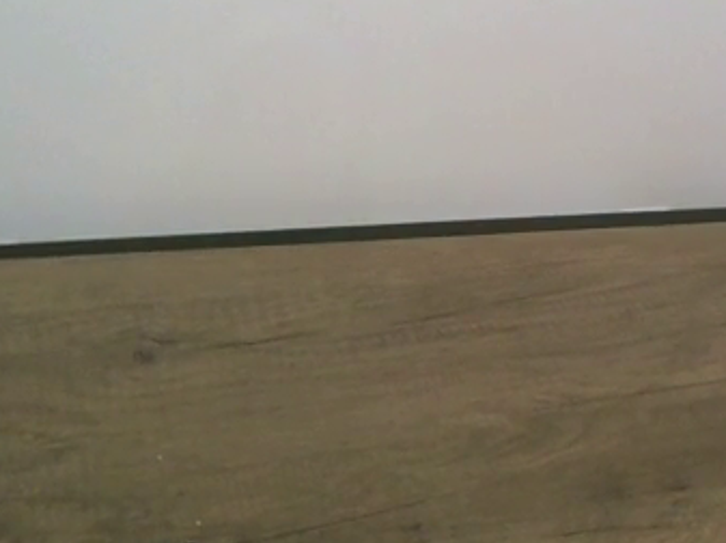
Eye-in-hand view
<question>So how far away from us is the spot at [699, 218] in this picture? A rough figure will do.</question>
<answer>approx. 747 millimeters</answer>
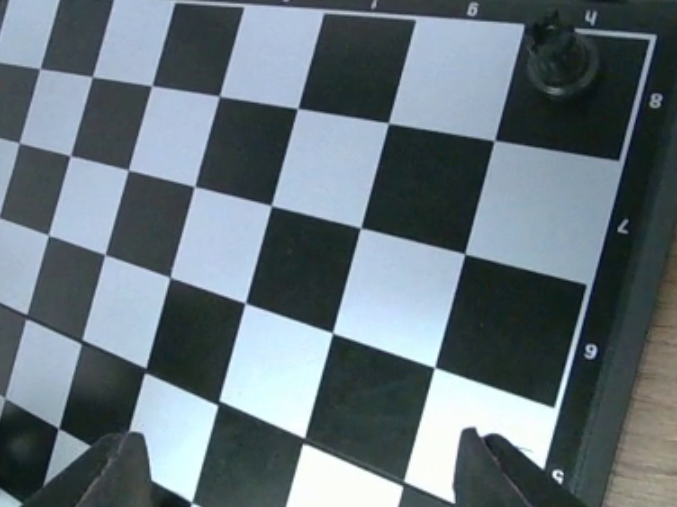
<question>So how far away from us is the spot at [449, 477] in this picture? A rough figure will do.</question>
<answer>approx. 188 millimeters</answer>
